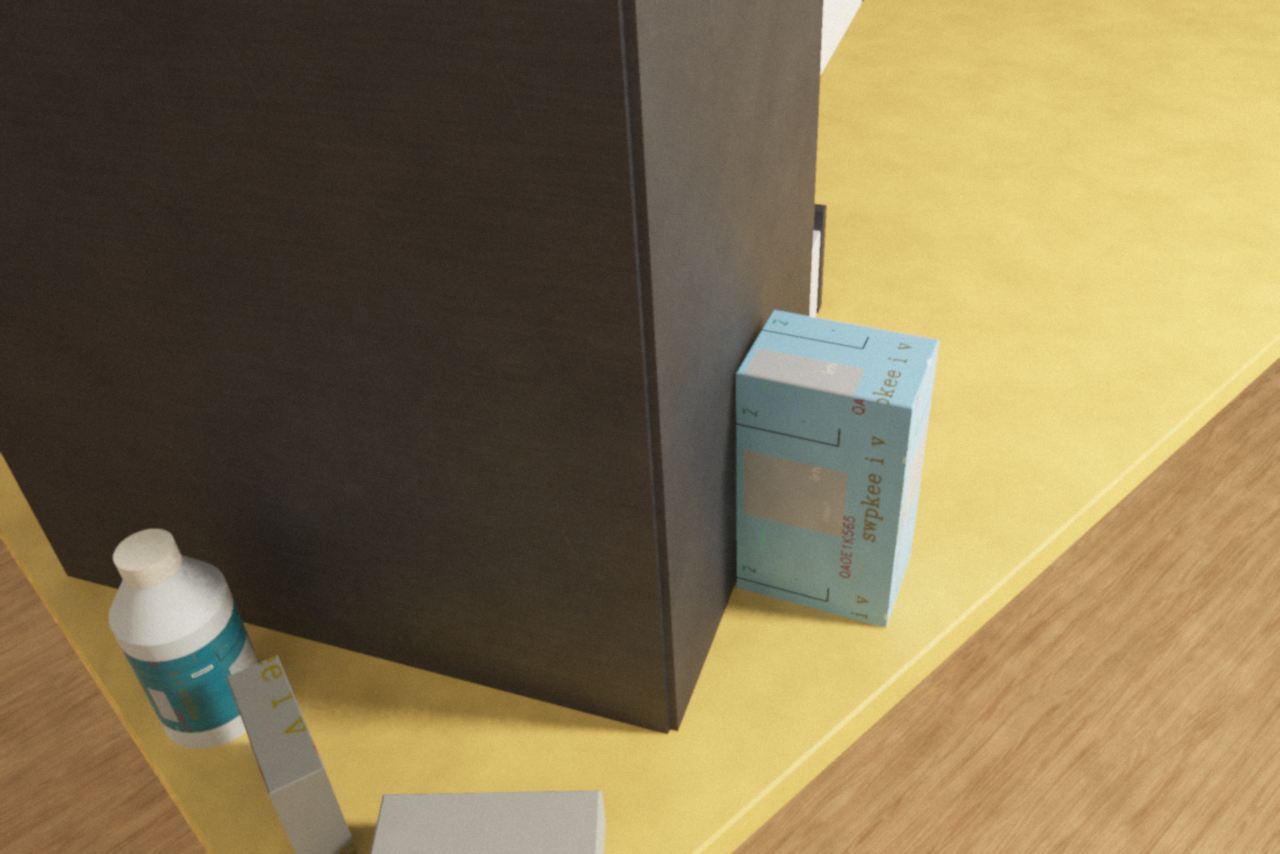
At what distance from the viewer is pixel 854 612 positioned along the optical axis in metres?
0.69

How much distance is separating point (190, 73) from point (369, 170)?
0.270 feet

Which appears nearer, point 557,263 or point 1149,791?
point 557,263

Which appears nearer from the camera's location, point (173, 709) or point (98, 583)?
point (173, 709)

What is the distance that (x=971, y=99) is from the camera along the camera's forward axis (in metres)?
1.25

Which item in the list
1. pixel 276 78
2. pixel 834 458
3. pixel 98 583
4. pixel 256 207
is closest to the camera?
pixel 276 78

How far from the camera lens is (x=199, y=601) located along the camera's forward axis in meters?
0.60

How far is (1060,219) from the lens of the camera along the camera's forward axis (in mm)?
1043

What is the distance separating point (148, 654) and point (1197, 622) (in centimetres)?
153.3

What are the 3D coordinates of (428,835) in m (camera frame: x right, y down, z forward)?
(-0.104, 0.201, 0.559)

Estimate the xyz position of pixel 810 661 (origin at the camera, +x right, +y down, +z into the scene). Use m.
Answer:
(0.100, 0.137, 0.667)

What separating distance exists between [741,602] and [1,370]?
1.468ft

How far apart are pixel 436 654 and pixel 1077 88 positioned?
99.1cm

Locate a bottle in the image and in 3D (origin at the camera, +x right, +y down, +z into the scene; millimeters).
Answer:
(180, 638), at (-238, 110, 589)

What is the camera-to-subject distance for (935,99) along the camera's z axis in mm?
1260

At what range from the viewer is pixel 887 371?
60.1cm

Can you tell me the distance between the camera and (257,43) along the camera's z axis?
43.8 cm

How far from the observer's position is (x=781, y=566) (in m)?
0.69
